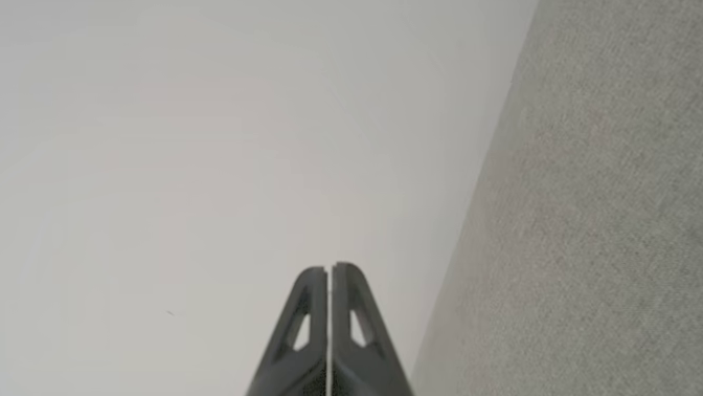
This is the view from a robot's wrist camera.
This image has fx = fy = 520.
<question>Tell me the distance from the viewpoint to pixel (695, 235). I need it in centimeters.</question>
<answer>19.2 cm</answer>
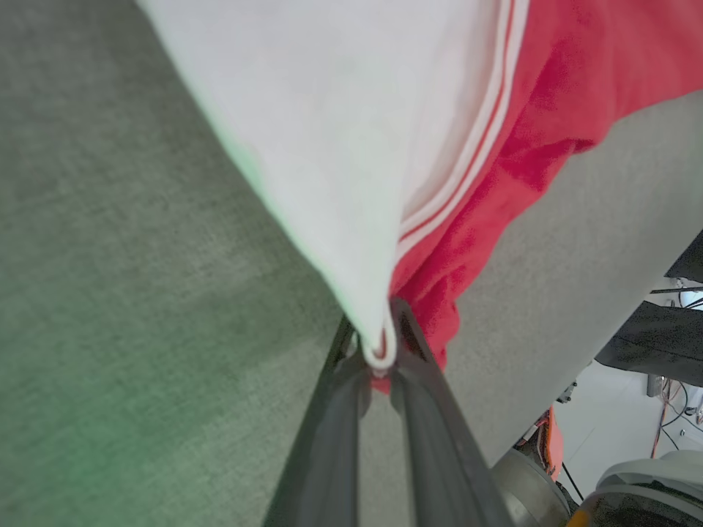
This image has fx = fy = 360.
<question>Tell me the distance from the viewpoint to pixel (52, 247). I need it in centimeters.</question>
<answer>9.0 cm</answer>
